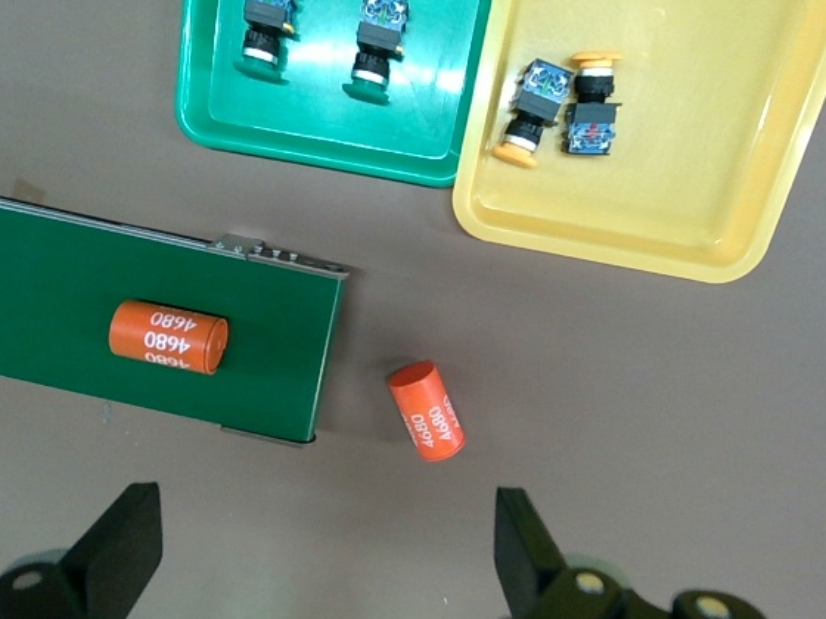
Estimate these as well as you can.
Prompt: width of the orange cylinder at column 158, row 335 in metres? Use a full sentence.
Response: The width of the orange cylinder at column 158, row 335 is 0.044 meters.

Prompt: Quick question, how long is the orange cylinder at column 158, row 335 in metres? Use a full sentence.
Response: The real-world length of the orange cylinder at column 158, row 335 comes to approximately 0.089 meters.

Prompt: What depth would a depth sensor at the camera report for the green tray at column 303, row 121 in metres? Use a full sentence.
Response: The camera is separated from the green tray at column 303, row 121 by 0.490 meters.

